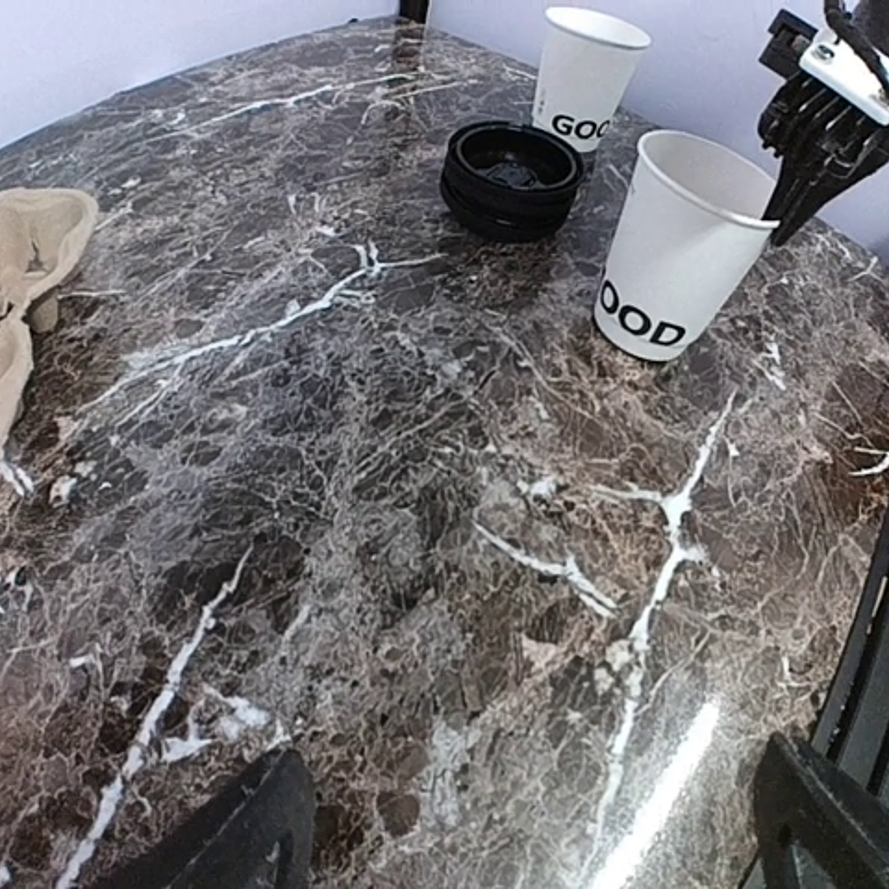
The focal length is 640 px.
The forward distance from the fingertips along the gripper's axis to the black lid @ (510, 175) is 37 centimetres.
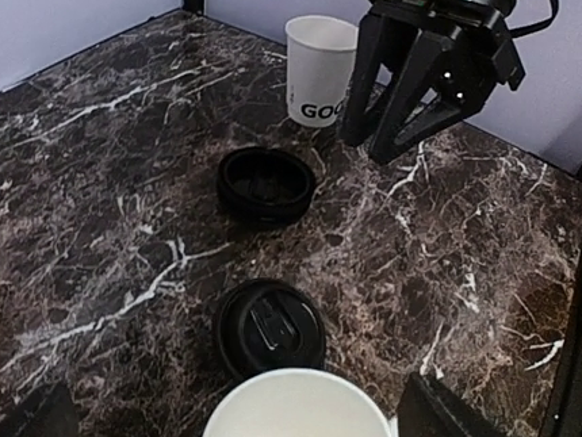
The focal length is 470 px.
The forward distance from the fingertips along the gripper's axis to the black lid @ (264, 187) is 32 centimetres.
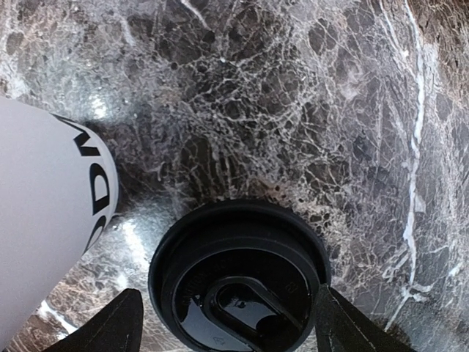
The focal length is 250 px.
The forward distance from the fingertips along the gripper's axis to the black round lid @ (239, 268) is 1 centimetre.
